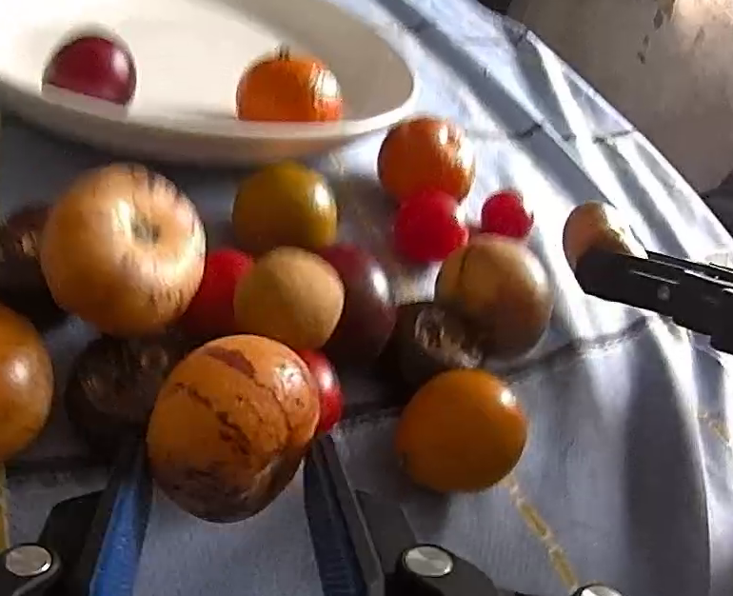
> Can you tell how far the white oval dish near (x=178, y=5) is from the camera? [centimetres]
34.6
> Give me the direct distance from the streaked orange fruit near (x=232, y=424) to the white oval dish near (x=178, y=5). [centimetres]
34.3
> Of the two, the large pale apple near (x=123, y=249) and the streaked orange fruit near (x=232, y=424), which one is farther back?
large pale apple
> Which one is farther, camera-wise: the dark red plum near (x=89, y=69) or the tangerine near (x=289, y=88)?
tangerine
